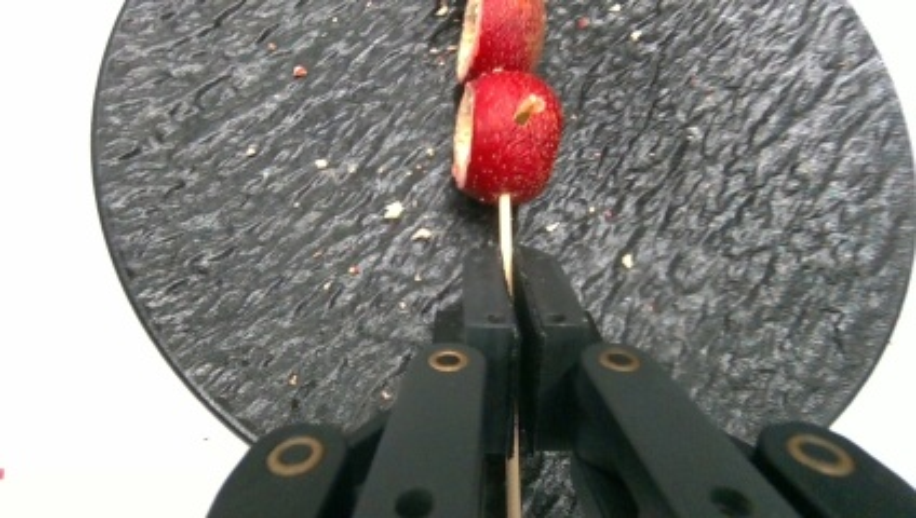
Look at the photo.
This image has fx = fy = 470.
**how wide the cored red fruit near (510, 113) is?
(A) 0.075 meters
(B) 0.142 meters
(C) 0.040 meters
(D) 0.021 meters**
D

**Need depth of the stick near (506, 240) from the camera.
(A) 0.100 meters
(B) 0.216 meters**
A

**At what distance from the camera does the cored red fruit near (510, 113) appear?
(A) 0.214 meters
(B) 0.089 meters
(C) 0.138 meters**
B

